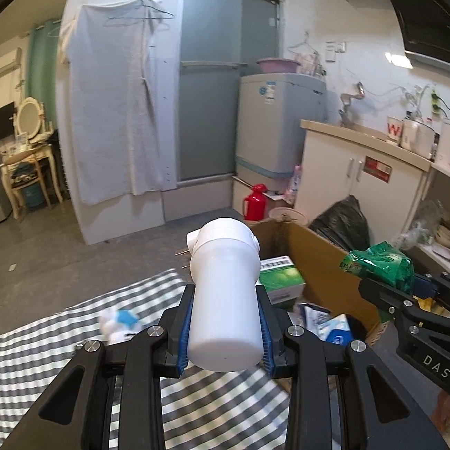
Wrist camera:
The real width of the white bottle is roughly 0.030 m.
